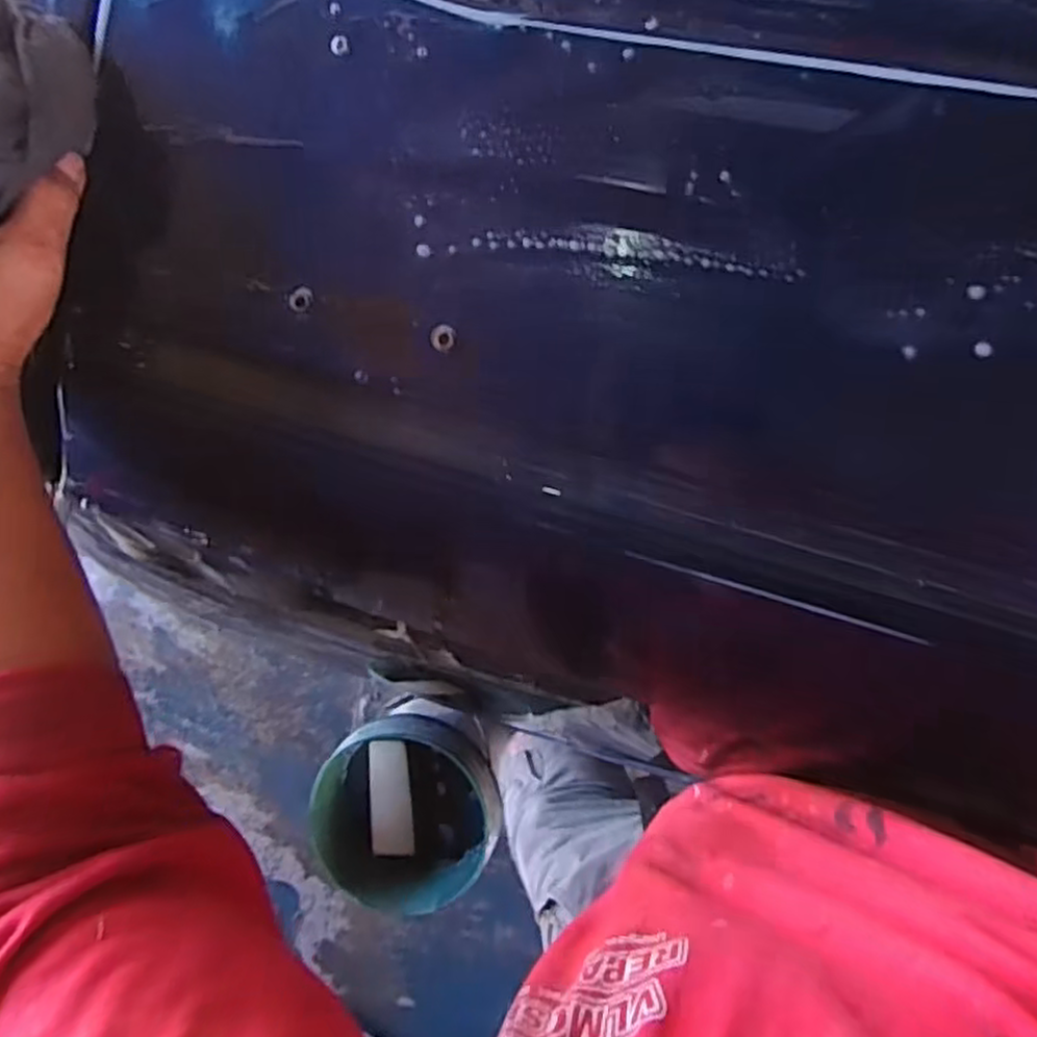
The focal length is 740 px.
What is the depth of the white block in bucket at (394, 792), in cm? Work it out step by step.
Edge pixels: (387, 740), (393, 857)
Physical size ≈ 20.6 cm
Apparent size = sqrt((393 - 387)^2 + (857 - 740)^2) = 117 px
Distance = focal length * physical size / apparent size = 740 * 20.6 / 117 = 130.3 cm
